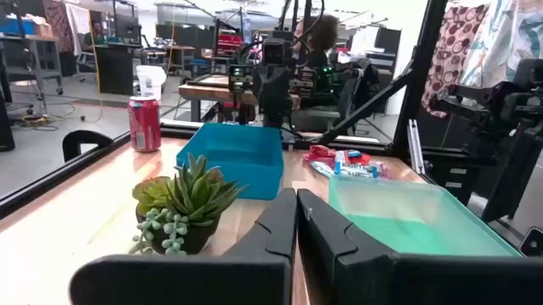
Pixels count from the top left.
Seen from the camera, of the surface at [418, 75] and the surface at [305, 236] the further one is the surface at [418, 75].
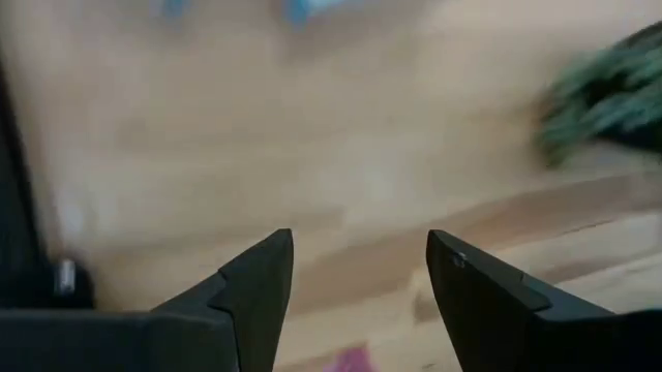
Seen from the camera, of the surface at [238, 350] and the surface at [615, 210] the further one is the surface at [615, 210].
